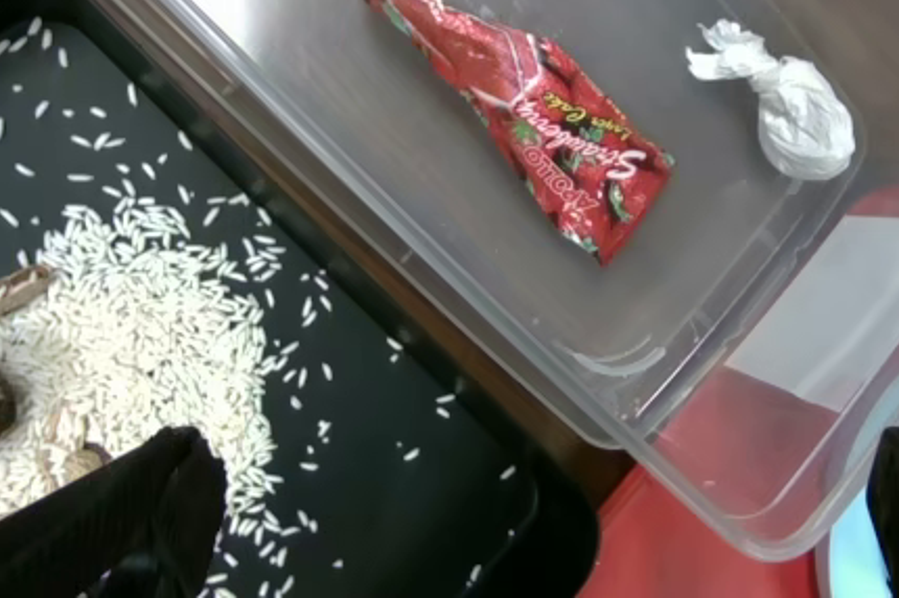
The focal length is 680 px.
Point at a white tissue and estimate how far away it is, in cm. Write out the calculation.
Pixel: (808, 145)
Edge pixels: (714, 25), (841, 169)
Apparent span = sqrt((841 - 714)^2 + (169 - 25)^2) = 192 px
True span: about 7.8 cm
Distance from the camera = focal length * true span / apparent span = 680 * 7.8 / 192 = 27.6 cm
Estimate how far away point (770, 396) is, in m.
0.228
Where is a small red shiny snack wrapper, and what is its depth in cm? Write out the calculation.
Pixel: (594, 168)
Edge pixels: (482, 120), (557, 44)
Apparent span = sqrt((557 - 482)^2 + (120 - 44)^2) = 107 px
True span: about 4.1 cm
Distance from the camera = focal length * true span / apparent span = 680 * 4.1 / 107 = 26.1 cm
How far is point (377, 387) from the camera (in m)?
0.245
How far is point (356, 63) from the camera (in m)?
0.247
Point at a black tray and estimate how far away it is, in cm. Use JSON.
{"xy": [427, 517], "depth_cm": 24.8}
